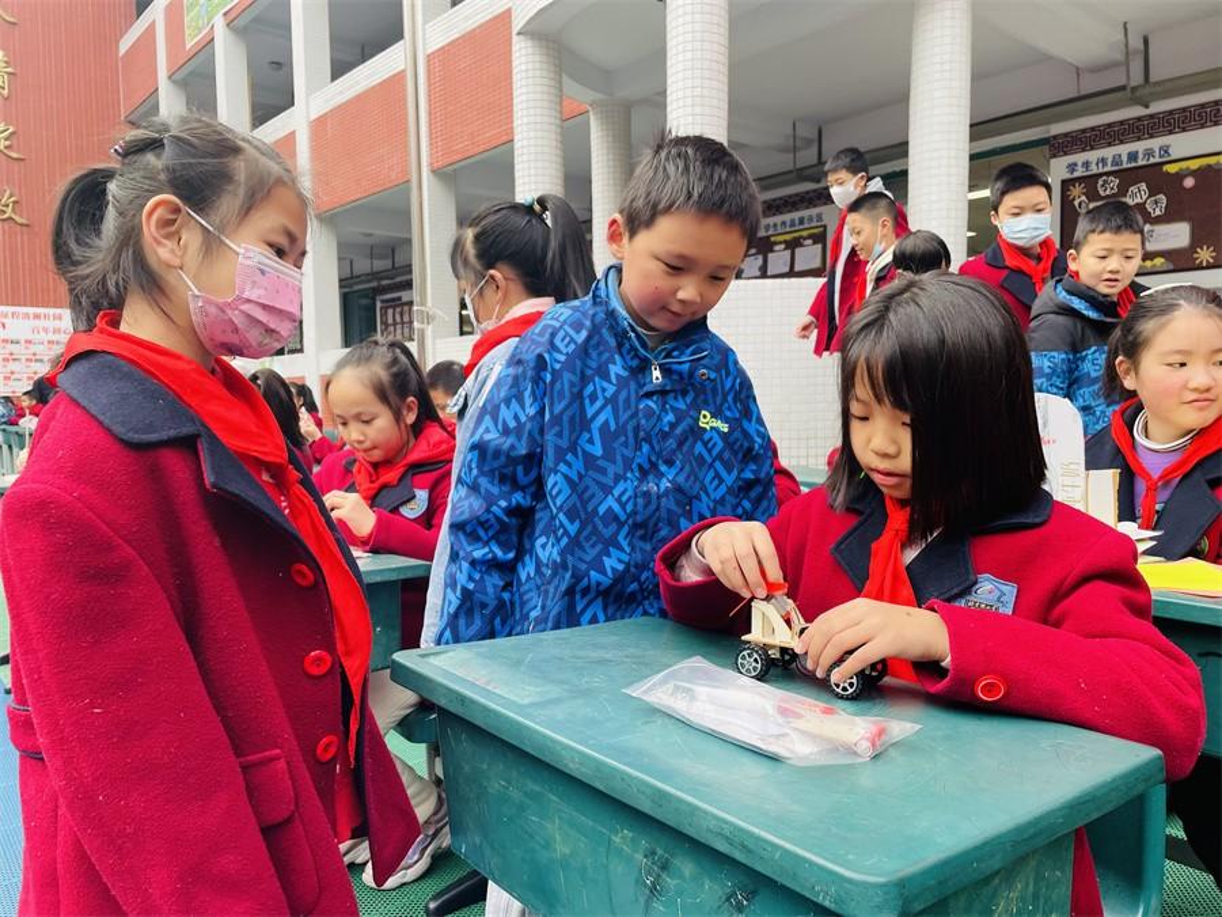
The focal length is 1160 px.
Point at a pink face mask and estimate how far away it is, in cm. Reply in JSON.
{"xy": [247, 304], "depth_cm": 103.6}
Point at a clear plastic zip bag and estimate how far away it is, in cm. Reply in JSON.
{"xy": [767, 716], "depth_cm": 82.2}
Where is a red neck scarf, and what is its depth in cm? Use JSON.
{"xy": [257, 454], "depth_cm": 99.1}
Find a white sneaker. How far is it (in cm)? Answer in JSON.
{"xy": [418, 851], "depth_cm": 184.5}
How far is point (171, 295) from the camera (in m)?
1.029
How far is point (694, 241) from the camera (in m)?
1.221
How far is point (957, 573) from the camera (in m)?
1.003
